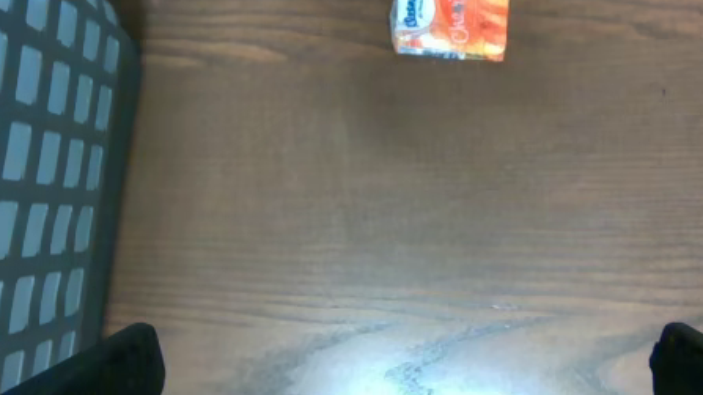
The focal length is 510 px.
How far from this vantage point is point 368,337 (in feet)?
1.110

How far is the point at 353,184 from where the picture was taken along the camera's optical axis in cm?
34.6

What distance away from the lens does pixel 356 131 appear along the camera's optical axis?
0.348 m

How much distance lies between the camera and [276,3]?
363 millimetres

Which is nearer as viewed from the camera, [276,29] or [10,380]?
[10,380]

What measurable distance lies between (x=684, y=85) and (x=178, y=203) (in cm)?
35.3

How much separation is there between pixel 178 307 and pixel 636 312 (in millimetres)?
301

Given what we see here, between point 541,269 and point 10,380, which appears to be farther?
point 541,269

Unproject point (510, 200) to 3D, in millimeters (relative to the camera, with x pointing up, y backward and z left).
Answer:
(-2, -330, -105)

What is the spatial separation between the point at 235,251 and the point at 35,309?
116mm

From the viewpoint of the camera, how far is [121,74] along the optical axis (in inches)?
13.26

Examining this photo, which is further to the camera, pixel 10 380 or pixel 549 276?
pixel 549 276

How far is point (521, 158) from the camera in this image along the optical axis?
0.331 m

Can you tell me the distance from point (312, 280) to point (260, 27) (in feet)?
0.591

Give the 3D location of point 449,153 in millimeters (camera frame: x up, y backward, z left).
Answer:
(30, -338, -66)

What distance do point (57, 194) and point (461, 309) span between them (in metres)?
0.242

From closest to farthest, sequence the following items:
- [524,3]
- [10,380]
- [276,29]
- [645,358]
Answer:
1. [10,380]
2. [645,358]
3. [524,3]
4. [276,29]

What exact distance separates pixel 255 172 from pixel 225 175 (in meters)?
0.021

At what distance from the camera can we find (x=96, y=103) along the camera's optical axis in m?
0.309

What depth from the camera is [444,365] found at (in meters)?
0.330

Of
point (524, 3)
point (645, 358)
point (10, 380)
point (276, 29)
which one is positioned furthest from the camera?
point (276, 29)

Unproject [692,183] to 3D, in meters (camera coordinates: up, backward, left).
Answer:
(0.009, -0.313, -0.224)

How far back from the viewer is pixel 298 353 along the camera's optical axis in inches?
13.56
